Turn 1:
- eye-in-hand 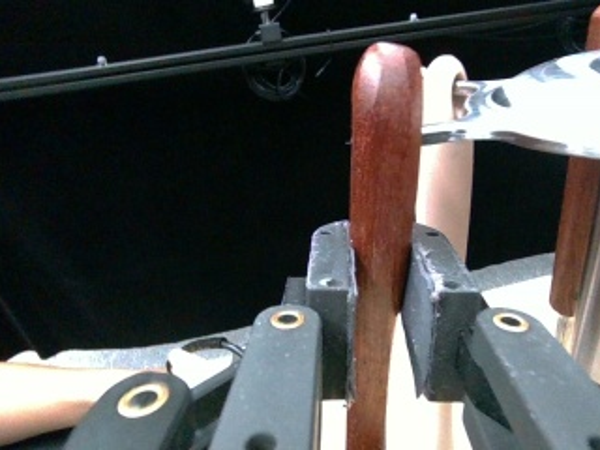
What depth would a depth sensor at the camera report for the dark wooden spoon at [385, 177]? ~8.3 centimetres
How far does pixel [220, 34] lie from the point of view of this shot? ~92.8 centimetres
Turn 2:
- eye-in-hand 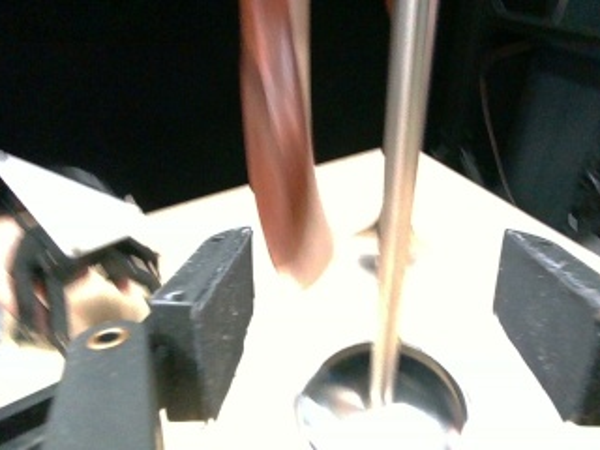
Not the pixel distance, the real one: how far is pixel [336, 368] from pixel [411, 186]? ~20.8 centimetres
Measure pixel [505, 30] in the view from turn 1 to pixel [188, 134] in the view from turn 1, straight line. ~84.1 centimetres
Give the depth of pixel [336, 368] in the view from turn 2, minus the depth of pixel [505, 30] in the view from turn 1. -64.1 centimetres
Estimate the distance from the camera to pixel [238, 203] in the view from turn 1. ~113.9 centimetres
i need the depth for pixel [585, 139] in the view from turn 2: ~116.4 centimetres
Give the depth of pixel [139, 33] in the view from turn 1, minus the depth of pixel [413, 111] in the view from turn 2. 73.7 centimetres
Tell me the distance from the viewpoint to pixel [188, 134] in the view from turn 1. ~103.5 centimetres
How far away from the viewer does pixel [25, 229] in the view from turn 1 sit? ~111.7 centimetres
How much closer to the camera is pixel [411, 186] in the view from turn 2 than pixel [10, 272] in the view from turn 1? 97.1 centimetres
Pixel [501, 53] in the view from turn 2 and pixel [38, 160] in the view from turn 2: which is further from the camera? pixel [501, 53] in the view from turn 2
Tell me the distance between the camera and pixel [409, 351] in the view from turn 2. ~35.4 centimetres
